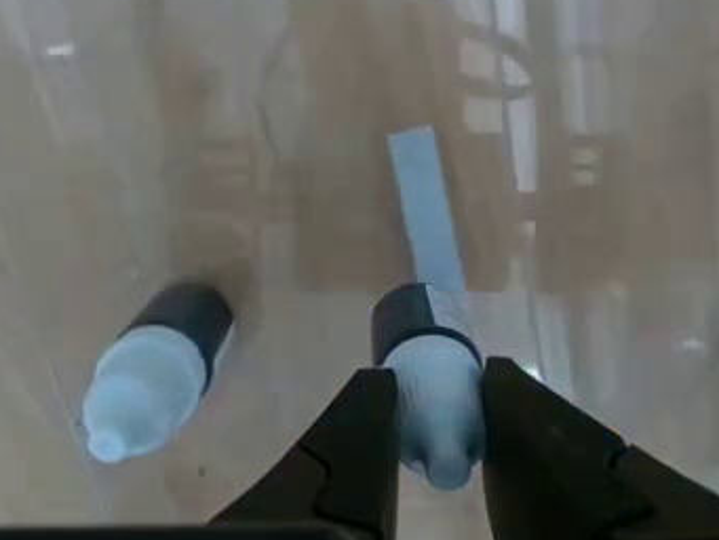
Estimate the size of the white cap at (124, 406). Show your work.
Physical size ≈ 2.6 cm
Endpoints: (87, 444), (190, 341)
Size in the image = √((190 - 87)² + (444 - 341)²) = 146 px
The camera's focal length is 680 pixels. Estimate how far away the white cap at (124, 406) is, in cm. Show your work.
Depth = focal length × physical size / size in the image = 680 × 2.6 / 146 = 12.1 cm
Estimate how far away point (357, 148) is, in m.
0.142
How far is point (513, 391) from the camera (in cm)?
9.0
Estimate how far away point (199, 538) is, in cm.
3.4
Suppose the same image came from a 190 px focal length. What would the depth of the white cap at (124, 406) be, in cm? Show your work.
Depth = focal length × physical size / size in the image = 190 × 2.6 / 146 = 3.4 cm
